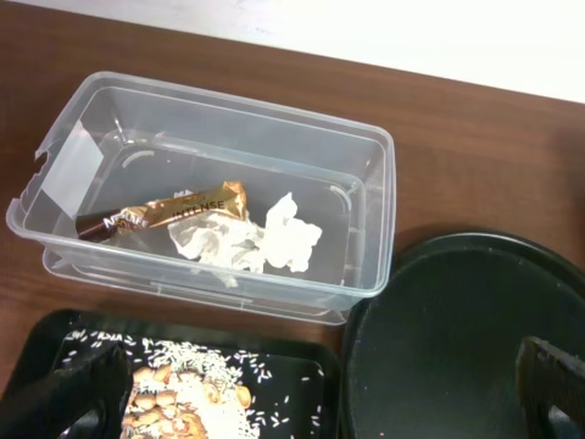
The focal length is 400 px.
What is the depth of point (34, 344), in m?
0.35
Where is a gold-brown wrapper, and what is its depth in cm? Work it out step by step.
Position in the image: (223, 200)
Opposite edges: (76, 224), (245, 199)
Apparent span = √((245 - 76)² + (224 - 199)²) = 171 px
True span ≈ 16.4 cm
Depth = focal length × true span / apparent span = 400 × 16.4 / 171 = 38.4 cm
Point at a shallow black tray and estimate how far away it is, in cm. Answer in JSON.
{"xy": [296, 360], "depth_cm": 39.4}
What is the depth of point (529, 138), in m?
0.60
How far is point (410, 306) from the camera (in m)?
0.44
